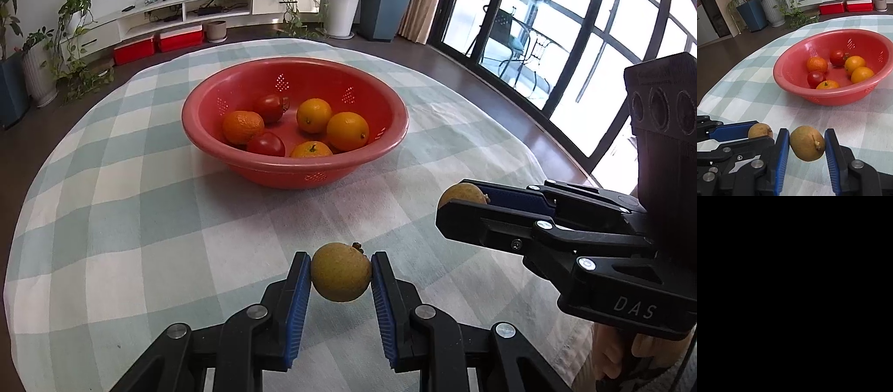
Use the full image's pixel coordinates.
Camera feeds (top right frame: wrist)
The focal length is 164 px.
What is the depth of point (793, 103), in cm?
27.2
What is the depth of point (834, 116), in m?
0.23
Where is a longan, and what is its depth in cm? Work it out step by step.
Location: (807, 143)
Edge pixels: (797, 127), (817, 159)
Apparent span = sqrt((817 - 797)^2 + (159 - 127)^2) = 38 px
True span: about 2.7 cm
Distance = focal length * true span / apparent span = 164 * 2.7 / 38 = 11.7 cm
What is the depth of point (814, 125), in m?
0.23
